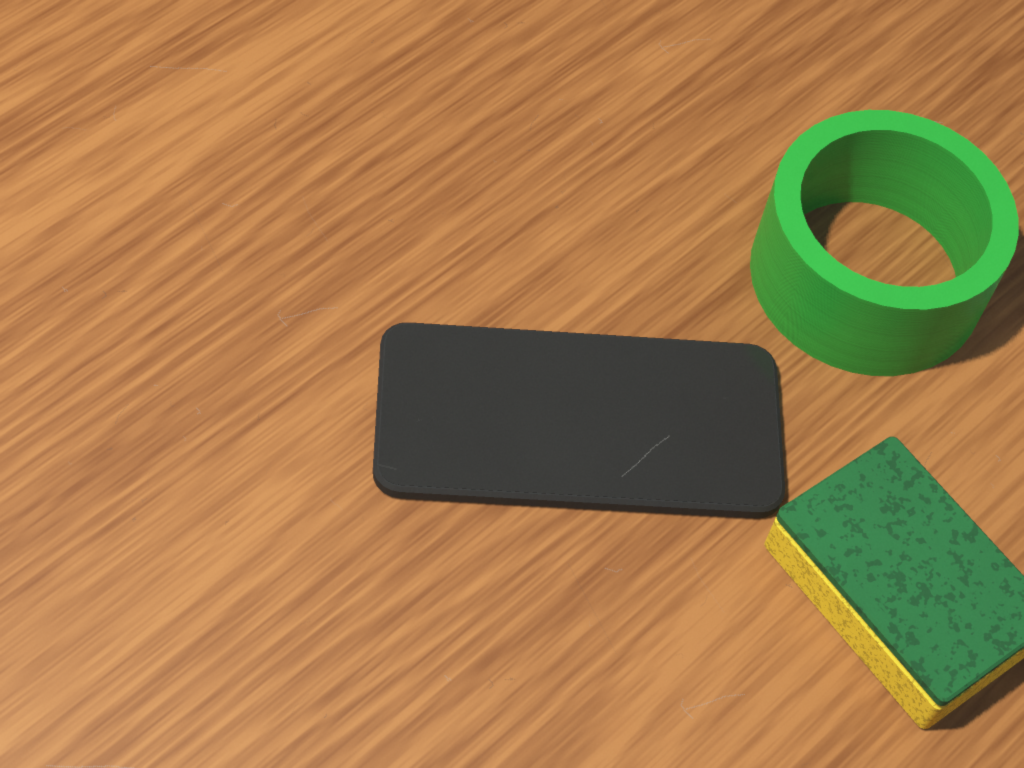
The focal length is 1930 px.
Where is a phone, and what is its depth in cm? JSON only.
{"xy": [578, 421], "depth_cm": 73.3}
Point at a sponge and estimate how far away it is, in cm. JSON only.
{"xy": [904, 579], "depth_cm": 68.7}
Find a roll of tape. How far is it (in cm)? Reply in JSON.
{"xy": [910, 186], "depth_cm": 79.5}
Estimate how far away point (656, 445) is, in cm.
73.1
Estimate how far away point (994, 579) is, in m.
0.691
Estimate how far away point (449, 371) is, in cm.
74.0
